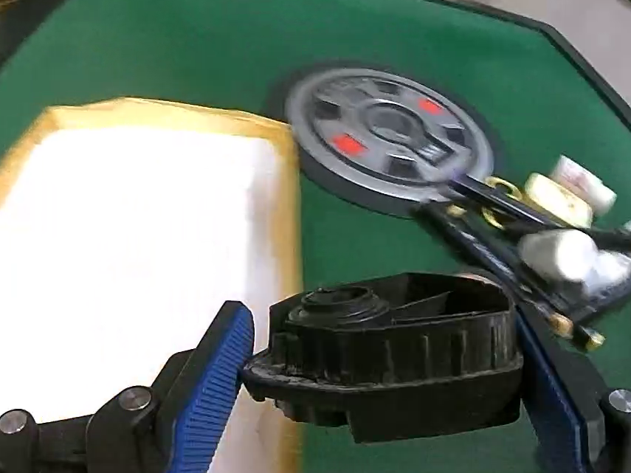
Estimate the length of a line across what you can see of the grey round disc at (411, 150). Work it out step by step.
Actual span ≈ 18.9 cm
Endpoints: (283, 106), (484, 176)
Apparent span = sqrt((484 - 283)^2 + (176 - 106)^2) = 213 px
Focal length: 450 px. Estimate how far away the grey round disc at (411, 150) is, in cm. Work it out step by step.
Depth = focal length * actual span / apparent span = 450 * 18.9 / 213 = 39.9 cm
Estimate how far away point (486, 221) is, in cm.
35.3
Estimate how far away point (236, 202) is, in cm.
27.9
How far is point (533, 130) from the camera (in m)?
0.496
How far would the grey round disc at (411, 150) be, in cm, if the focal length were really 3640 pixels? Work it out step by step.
Depth = focal length * actual span / apparent span = 3640 * 18.9 / 213 = 323.0 cm
